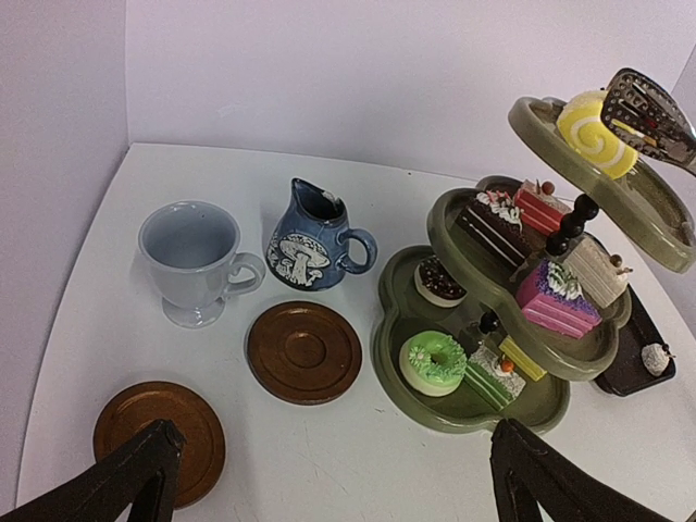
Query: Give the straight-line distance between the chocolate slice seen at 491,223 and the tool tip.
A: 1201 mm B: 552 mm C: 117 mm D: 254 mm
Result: D
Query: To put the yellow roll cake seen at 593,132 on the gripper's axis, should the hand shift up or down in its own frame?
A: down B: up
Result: B
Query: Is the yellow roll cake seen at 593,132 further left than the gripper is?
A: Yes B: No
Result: B
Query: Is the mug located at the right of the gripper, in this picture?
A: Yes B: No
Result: B
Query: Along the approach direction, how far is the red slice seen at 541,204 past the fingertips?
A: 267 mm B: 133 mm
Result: A
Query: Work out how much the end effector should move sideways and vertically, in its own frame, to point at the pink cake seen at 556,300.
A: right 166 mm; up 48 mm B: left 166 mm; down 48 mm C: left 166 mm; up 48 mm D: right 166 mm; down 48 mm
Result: D
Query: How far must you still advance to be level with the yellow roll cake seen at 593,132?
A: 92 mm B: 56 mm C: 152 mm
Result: C
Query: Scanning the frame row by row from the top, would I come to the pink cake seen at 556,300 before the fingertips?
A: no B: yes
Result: B
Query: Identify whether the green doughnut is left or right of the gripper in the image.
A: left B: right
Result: B
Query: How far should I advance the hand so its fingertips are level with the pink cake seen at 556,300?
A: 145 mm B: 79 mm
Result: A
